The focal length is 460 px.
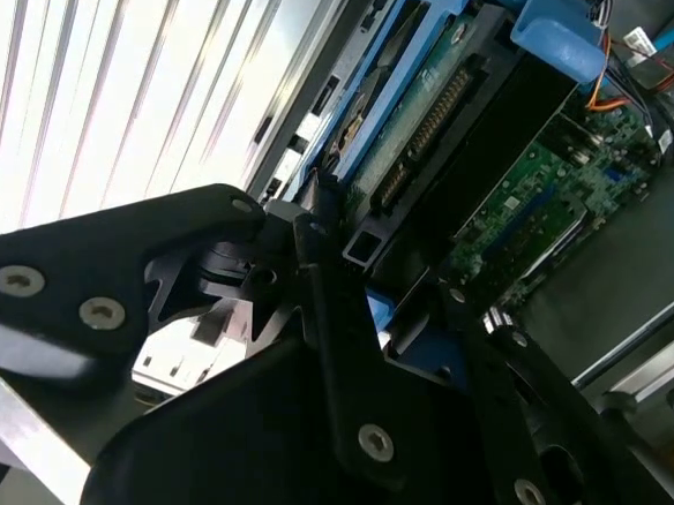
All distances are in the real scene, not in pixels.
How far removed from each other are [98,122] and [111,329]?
47.4cm

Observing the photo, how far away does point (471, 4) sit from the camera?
120mm

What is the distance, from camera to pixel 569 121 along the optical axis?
425 mm

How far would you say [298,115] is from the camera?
286 mm

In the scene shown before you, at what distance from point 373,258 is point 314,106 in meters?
0.181

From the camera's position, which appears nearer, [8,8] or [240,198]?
[240,198]

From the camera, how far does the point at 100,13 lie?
0.409 metres

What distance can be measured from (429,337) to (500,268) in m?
0.396

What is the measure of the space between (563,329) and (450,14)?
1.407ft

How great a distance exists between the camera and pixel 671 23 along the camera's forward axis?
1.311 feet

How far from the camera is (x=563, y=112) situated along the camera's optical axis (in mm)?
420

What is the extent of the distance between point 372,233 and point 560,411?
62 millimetres

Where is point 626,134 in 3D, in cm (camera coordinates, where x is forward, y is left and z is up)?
(44.0, -28.1, 11.5)

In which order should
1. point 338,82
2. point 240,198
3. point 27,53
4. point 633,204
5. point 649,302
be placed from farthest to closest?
point 633,204 > point 27,53 > point 649,302 > point 338,82 > point 240,198

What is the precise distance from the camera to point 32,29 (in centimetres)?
41.8

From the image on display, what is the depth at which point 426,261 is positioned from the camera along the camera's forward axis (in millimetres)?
130

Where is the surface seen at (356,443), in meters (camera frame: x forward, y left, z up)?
(0.063, -0.003, -0.026)

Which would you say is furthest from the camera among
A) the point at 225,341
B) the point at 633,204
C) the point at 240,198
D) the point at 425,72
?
the point at 225,341

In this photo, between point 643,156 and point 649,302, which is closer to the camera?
point 649,302

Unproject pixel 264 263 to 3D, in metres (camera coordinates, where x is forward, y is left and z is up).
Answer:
(0.112, 0.018, -0.003)

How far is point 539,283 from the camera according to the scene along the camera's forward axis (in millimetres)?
538

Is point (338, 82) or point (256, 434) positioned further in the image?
point (338, 82)

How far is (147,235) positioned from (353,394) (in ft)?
0.159
